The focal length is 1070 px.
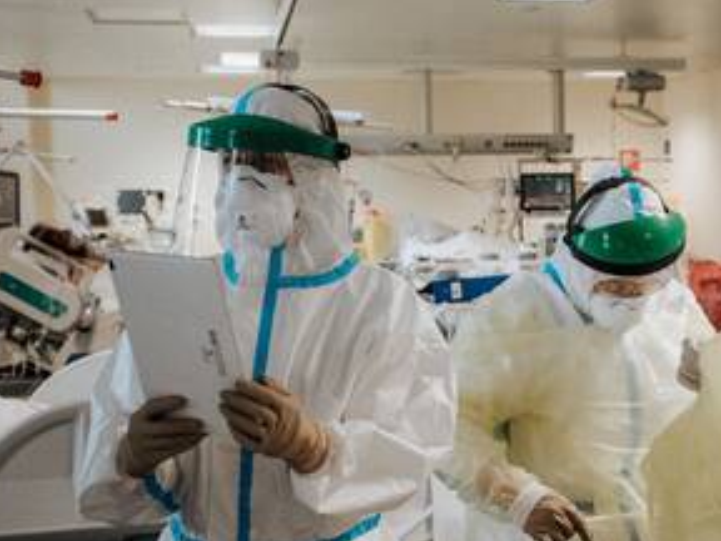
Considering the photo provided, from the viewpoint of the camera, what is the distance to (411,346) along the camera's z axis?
1.69m

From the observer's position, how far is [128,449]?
1525 mm

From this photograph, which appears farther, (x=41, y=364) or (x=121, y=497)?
(x=41, y=364)

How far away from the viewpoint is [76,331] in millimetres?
4979

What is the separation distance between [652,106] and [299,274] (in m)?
10.0

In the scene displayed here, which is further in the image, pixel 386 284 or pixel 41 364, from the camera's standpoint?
pixel 41 364

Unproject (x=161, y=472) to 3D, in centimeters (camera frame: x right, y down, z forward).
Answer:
(-29, 30, 166)

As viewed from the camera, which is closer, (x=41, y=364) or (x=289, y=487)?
(x=289, y=487)

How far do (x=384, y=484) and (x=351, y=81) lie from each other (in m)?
9.94

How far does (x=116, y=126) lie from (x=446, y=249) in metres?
6.19

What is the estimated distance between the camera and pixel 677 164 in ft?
34.6

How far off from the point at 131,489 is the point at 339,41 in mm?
6702

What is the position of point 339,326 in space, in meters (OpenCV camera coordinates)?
(-0.03, 0.09, 1.69)

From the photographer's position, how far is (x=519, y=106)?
11.4m

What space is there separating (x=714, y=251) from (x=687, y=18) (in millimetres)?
3221

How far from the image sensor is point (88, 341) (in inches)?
207

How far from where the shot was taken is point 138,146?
11.3m

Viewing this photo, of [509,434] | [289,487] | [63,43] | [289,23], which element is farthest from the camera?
[63,43]

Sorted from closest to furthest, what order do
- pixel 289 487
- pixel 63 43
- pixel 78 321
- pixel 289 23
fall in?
pixel 289 487 → pixel 78 321 → pixel 289 23 → pixel 63 43

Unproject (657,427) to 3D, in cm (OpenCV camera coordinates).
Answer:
(56, 30, 197)

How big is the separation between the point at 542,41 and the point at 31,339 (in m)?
4.58

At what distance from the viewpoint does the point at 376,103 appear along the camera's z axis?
11.4m

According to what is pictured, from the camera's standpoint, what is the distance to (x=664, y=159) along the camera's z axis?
10395 millimetres
